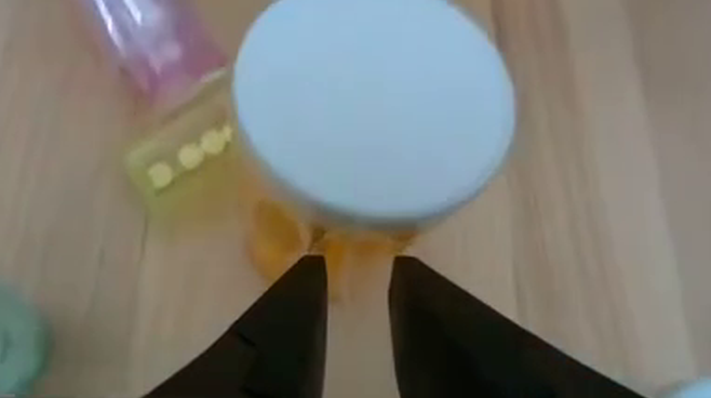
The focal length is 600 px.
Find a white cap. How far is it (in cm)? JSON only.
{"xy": [369, 77], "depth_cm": 9.5}
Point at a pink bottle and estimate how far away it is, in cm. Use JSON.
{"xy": [142, 21], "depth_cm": 15.7}
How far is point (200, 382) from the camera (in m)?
0.063
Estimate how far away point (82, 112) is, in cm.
16.0
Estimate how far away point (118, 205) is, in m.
0.150
